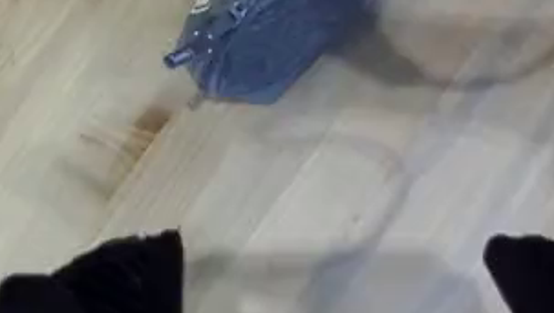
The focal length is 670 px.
The range from the camera to pixel (150, 8) is 0.465 metres.
As far as I can tell, pixel (553, 222) is 0.437 metres from the camera.
Pixel (275, 242) has a depth from the camera of 0.433 metres.
From the lens, pixel (443, 277) is about 0.430 metres away.
Pixel (99, 99) is at a depth of 0.451 metres.
The camera is separated from pixel (350, 176) by 0.442 metres.
Pixel (394, 112) sits 0.451 metres from the camera.
